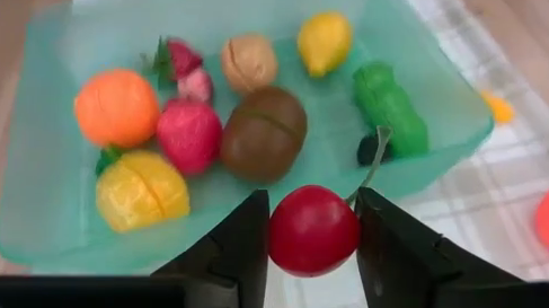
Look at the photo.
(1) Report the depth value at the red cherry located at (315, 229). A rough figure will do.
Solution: Roughly 0.09 meters.
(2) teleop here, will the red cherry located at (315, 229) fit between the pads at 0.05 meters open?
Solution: Yep.
